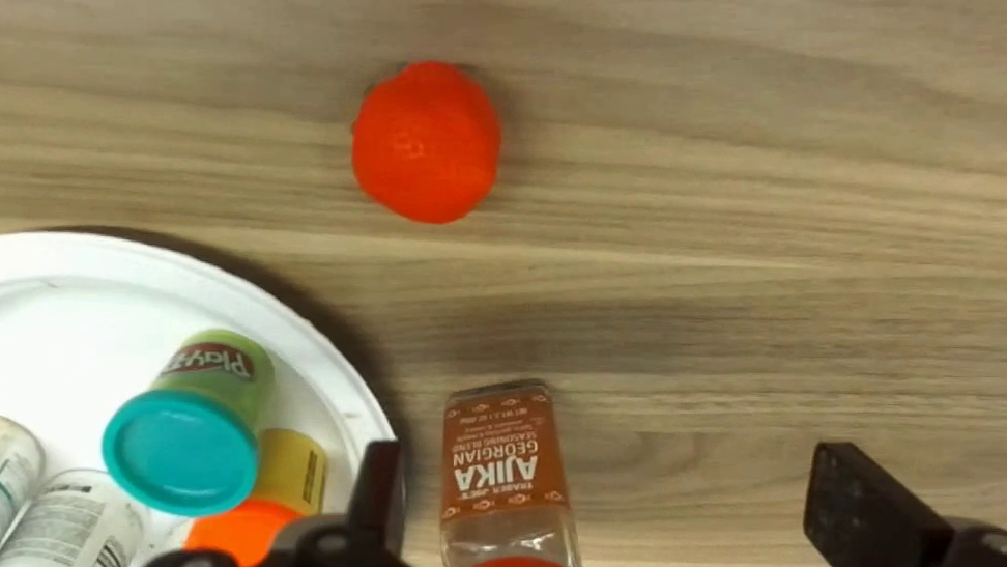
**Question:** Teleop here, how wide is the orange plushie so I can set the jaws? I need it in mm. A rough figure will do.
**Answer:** 42 millimetres

